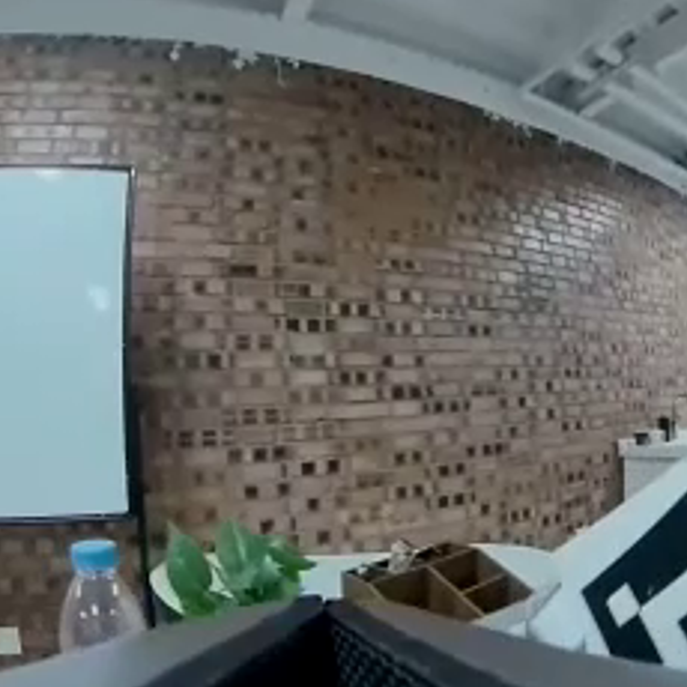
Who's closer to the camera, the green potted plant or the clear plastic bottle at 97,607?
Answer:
the clear plastic bottle
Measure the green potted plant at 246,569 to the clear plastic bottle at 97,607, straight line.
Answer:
193 millimetres
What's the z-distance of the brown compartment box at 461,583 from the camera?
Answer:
578 millimetres
